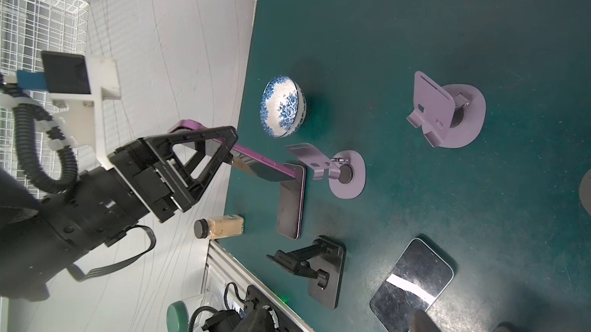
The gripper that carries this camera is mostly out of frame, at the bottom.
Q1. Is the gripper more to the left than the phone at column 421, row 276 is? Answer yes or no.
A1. yes

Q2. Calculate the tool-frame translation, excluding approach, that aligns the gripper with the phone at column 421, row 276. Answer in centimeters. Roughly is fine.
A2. 13 cm right; 20 cm down

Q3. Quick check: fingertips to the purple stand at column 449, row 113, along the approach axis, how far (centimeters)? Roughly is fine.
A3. 23 cm

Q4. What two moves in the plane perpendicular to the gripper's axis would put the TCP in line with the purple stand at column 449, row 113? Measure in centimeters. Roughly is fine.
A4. 13 cm right; 2 cm up

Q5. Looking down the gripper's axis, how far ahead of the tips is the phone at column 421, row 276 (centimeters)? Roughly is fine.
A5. 22 cm

